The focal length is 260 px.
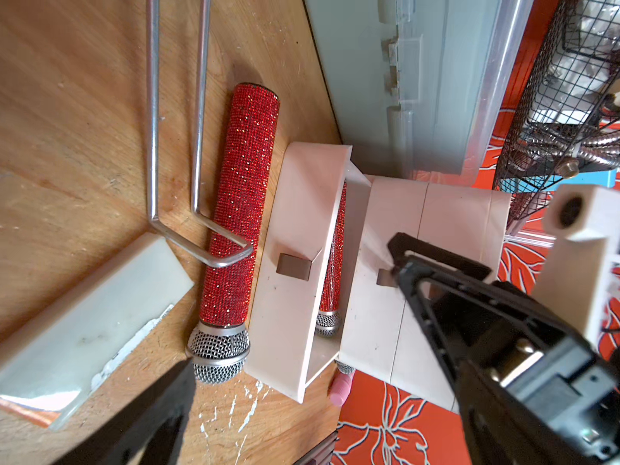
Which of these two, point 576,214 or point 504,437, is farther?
point 576,214

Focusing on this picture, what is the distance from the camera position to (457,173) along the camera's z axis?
0.395m

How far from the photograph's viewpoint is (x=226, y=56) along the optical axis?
212mm

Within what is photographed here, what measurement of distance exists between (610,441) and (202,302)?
0.903 feet

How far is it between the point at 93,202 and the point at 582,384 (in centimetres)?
28.4

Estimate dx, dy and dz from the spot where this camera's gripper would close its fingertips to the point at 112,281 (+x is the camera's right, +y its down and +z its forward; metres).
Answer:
(-0.119, -0.021, 0.062)

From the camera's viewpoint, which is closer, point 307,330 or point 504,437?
point 504,437

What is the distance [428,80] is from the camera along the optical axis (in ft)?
0.943

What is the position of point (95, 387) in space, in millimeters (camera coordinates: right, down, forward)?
(-121, 82, 155)

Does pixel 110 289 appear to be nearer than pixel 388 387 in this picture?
Yes

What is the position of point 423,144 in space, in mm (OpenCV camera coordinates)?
(164, -119, 364)

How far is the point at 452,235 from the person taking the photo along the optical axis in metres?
0.329

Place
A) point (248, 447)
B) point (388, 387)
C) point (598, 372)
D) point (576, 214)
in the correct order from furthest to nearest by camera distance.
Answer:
point (388, 387), point (248, 447), point (576, 214), point (598, 372)

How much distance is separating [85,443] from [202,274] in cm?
17.5

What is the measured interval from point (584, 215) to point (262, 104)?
0.235 meters

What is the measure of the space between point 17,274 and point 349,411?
0.910 meters

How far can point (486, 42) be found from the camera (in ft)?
0.791

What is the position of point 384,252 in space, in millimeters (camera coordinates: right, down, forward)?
(106, 25, 365)

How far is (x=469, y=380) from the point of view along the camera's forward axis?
8.1 centimetres

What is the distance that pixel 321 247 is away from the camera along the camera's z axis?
0.271 meters

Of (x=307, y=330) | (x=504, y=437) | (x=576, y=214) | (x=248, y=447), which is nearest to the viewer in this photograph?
(x=504, y=437)

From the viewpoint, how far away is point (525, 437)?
0.194ft

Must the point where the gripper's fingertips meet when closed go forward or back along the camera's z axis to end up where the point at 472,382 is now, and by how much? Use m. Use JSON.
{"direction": "back", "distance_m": 0.017}

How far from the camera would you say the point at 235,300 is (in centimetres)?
22.2

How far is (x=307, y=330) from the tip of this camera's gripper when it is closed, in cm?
17.9

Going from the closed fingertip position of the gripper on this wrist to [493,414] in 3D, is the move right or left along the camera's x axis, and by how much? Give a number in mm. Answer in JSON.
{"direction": "right", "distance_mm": 45}

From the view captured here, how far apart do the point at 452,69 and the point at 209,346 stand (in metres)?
0.346
